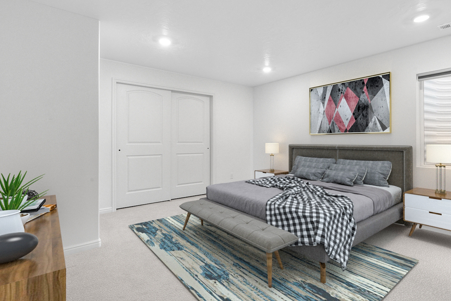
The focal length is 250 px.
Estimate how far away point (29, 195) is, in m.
1.952
